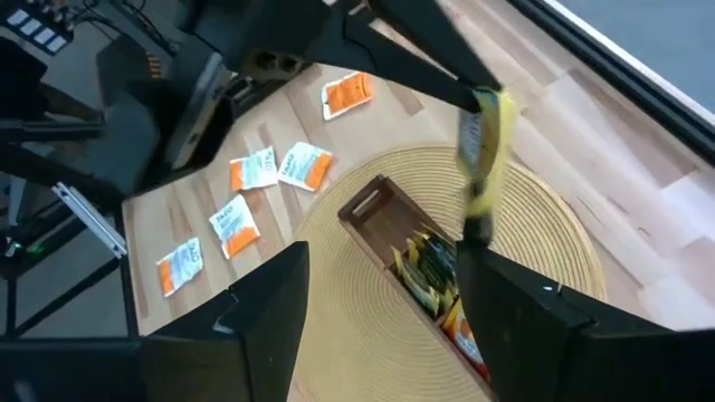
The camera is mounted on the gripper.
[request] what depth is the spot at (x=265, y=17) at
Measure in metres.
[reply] 0.099
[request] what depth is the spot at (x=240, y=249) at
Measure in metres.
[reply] 0.531
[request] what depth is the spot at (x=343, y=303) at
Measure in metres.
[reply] 0.447
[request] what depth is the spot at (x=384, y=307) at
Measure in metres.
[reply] 0.426
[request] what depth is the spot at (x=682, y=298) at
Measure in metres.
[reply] 0.329
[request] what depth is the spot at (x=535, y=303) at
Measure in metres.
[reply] 0.068
